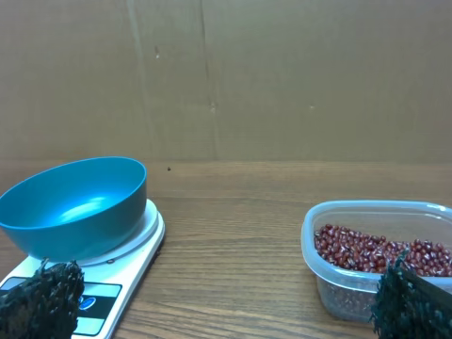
Tell me how much farther the gripper must advance to line up with the white scale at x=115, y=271. (Unit: cm)

18.7

What is the forward (approach-axis) distance from the jaw tips to the light blue bowl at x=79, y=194? (Unit: cm)

30.1

My fingers vs the white scale: how far apart, left to right? (Unit: cm)

13.2 left

In which lateral direction, left or right, does the light blue bowl sit relative to the gripper?

left

